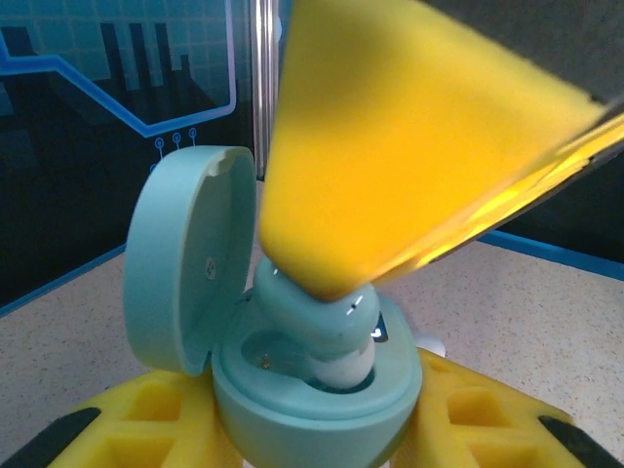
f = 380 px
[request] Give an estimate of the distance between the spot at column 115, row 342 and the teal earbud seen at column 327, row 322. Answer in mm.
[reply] 429 mm.
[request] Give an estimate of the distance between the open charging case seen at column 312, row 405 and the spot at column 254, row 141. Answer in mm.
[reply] 805 mm.
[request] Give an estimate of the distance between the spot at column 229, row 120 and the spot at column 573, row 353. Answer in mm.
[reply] 657 mm.
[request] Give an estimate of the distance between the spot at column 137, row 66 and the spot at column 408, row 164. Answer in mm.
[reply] 611 mm.
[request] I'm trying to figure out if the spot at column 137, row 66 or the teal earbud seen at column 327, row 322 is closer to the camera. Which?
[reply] The teal earbud seen at column 327, row 322.
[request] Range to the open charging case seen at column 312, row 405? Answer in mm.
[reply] 55 mm.
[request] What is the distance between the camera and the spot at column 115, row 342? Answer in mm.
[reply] 409 mm.
